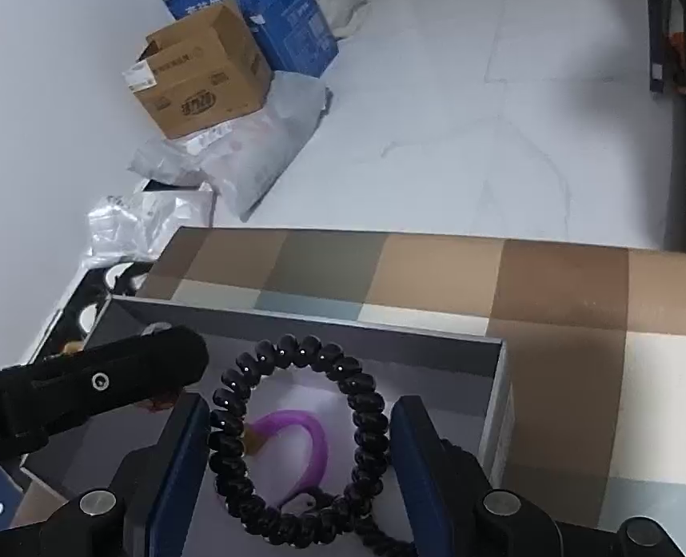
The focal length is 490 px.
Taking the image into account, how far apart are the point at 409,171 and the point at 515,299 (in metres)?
0.753

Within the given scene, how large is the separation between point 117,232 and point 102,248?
54mm

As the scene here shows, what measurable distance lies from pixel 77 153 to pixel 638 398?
110.4 cm

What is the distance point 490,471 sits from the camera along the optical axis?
133mm

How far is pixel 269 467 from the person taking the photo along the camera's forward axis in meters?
0.203

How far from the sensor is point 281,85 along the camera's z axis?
109.5cm

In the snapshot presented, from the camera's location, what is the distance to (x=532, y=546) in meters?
0.063

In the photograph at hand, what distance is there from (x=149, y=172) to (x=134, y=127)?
0.122 metres

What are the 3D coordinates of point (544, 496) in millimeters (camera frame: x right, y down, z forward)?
(77, 80, 160)

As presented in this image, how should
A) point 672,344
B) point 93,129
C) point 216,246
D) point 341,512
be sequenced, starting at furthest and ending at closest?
point 93,129 → point 216,246 → point 672,344 → point 341,512

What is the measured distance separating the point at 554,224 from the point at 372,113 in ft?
1.757

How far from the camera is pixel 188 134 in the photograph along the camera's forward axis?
1.075 m

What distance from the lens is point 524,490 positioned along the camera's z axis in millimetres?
165

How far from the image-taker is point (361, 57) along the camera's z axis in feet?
4.188

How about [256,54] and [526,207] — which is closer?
[526,207]

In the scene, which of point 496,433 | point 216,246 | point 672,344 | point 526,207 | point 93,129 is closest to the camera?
point 496,433

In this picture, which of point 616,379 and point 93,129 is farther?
point 93,129

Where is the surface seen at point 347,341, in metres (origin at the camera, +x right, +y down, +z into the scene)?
(0.002, 0.022, 0.173)

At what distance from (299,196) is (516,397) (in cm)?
85.8

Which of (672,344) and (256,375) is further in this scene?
(672,344)

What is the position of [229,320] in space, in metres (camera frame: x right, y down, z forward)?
(-0.046, 0.017, 0.195)

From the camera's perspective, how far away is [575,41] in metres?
1.003

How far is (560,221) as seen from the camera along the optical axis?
740mm
